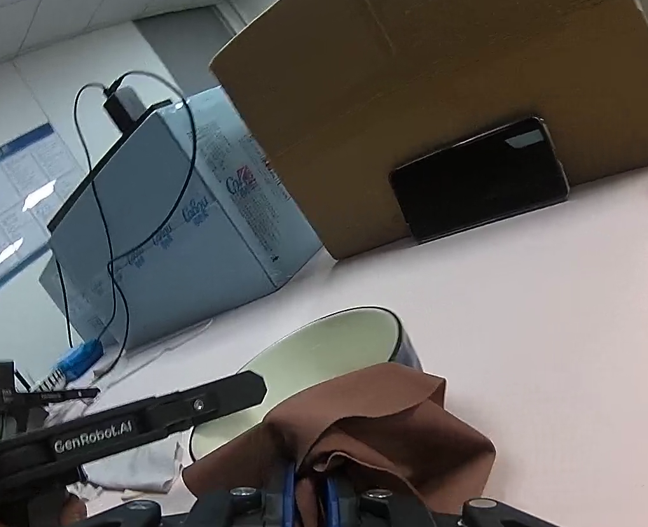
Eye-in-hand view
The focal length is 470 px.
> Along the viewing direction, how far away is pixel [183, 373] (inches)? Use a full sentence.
Seen from the camera, pixel [183, 373] lies at a depth of 20.6 inches.
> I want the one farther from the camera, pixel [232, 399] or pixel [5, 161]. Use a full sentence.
Between pixel [5, 161] and pixel [232, 399], the one that lies farther from the camera is pixel [5, 161].
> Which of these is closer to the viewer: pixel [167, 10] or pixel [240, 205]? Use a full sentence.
Checking pixel [167, 10] against pixel [240, 205], the one with less depth is pixel [240, 205].
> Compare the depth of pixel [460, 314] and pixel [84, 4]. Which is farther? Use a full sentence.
Between pixel [460, 314] and pixel [84, 4], the greater distance from the camera belongs to pixel [84, 4].
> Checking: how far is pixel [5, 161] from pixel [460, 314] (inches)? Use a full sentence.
A string stretched from pixel [5, 161] to pixel [460, 314] would measure 122.6 inches.
